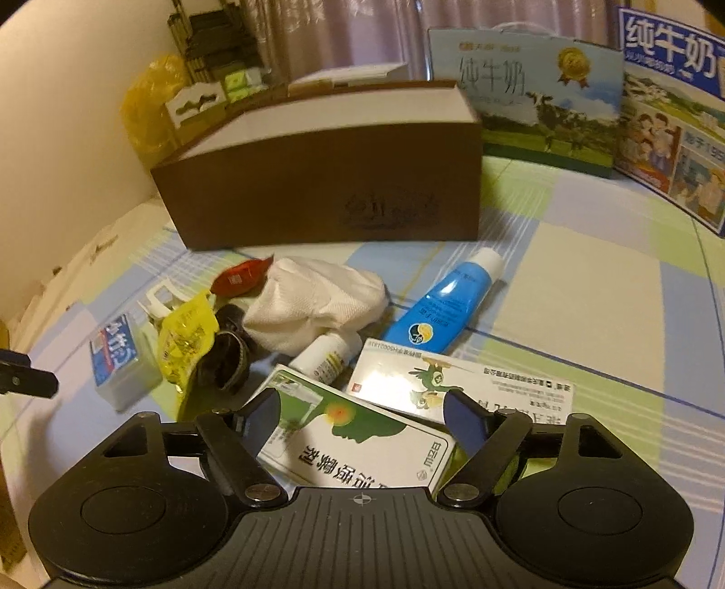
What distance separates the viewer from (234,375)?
8.25 inches

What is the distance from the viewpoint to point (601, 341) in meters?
0.210

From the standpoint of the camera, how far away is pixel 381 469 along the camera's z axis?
0.150 metres

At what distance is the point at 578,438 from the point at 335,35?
1.808m

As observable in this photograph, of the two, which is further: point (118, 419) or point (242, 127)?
point (242, 127)

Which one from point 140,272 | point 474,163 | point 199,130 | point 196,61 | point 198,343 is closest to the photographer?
point 198,343

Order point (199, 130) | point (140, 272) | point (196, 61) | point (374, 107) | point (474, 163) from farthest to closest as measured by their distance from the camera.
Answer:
point (196, 61) → point (199, 130) → point (374, 107) → point (140, 272) → point (474, 163)

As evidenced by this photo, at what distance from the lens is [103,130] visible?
1092mm

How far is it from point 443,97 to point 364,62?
4.109ft

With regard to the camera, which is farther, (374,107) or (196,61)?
(196,61)

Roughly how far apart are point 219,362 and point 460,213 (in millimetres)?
237

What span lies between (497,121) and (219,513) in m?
0.525

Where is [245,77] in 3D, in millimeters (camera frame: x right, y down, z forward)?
(-501, -1020, 1140)

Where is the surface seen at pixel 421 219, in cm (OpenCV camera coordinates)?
(5.5, -8.8, 30.3)

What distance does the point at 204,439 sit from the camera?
0.078 meters

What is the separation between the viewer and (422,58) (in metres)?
1.120

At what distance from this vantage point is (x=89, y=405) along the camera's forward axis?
0.763 ft

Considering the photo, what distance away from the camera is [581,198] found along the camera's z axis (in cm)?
34.6

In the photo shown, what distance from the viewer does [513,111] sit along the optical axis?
15.07 inches

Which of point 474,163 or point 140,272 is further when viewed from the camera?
point 140,272

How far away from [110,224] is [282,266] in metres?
1.698

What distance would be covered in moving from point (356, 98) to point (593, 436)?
0.510m

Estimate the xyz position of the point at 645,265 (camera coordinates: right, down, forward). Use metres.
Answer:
(0.288, -0.049, 0.252)
